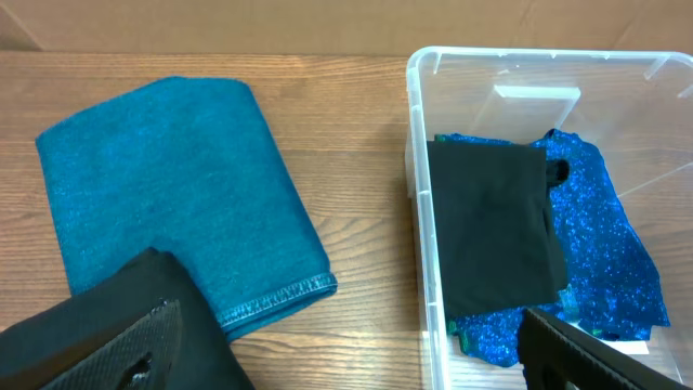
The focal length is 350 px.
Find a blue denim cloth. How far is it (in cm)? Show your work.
Pixel: (167, 174)
Opposite edges: (65, 266), (285, 169)
Size in the image = sqrt((285 - 65)^2 + (266 - 169)^2) = 240 px
True size: about 22.4 cm
Distance = focal length * true size / size in the image = 350 * 22.4 / 240 = 32.7 cm
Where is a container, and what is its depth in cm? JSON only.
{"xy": [506, 93], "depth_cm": 35.3}
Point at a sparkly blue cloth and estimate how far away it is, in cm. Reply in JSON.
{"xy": [612, 301], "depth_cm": 32.3}
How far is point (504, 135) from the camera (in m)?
0.410
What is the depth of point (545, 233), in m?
0.315
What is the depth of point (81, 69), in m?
0.494
